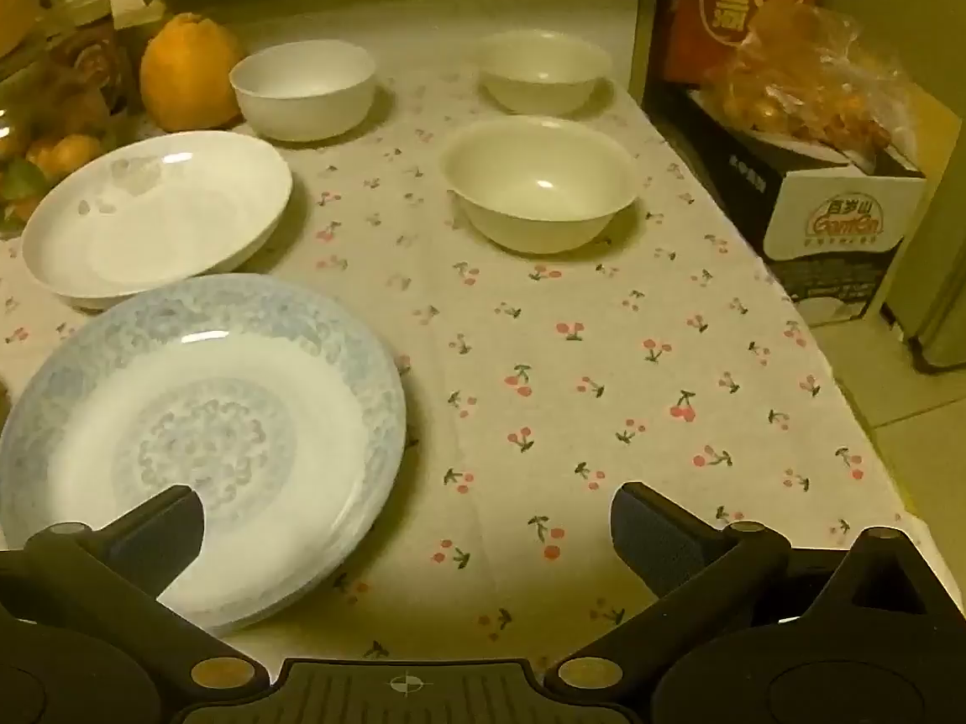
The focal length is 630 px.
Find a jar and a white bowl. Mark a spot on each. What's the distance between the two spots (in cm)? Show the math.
Jar: pixel (30, 122), depth: about 37.6 cm
White bowl: pixel (534, 182), depth: about 37.9 cm
Gap across the image: about 35.8 cm
Depth gap = 37.9 - 37.6 = 0.3 cm
Total distance = sqrt(gap across the image^2 + depth gap^2) = sqrt(35.8^2 + 0.3^2) = 35.8 cm
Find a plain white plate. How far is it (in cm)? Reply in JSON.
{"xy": [165, 208], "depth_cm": 38.8}
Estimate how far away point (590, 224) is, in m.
0.309
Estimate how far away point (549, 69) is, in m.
0.487
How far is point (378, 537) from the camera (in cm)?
23.1
